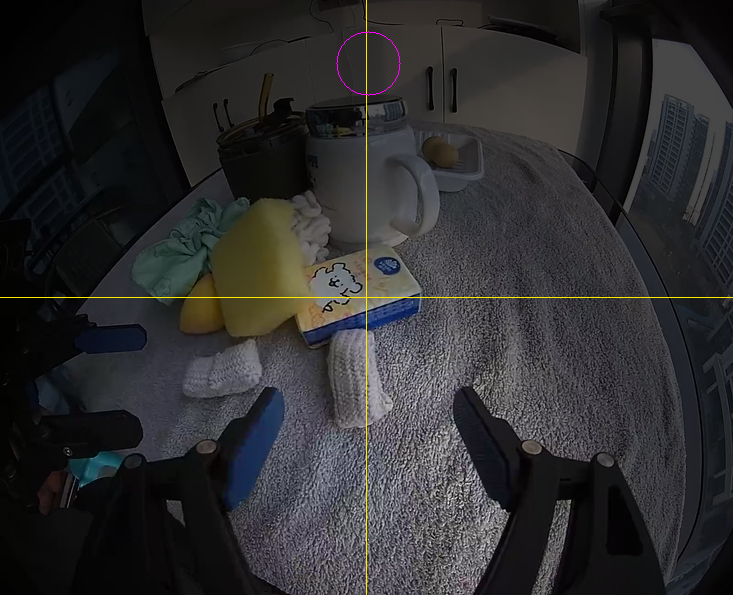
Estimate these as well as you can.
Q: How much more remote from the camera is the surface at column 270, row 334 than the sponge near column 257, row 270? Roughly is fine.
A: 4 centimeters.
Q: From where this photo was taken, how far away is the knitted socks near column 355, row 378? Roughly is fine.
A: 13 centimeters.
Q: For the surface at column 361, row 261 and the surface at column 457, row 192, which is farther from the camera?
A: The surface at column 457, row 192.
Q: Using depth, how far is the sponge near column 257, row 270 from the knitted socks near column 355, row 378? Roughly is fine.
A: 8 centimeters.
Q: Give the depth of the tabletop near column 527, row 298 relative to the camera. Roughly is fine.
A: 18 centimeters.
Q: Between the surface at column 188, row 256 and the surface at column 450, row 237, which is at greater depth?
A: The surface at column 450, row 237.
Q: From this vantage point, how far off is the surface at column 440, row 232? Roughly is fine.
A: 24 centimeters.
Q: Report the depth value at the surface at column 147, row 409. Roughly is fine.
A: 15 centimeters.
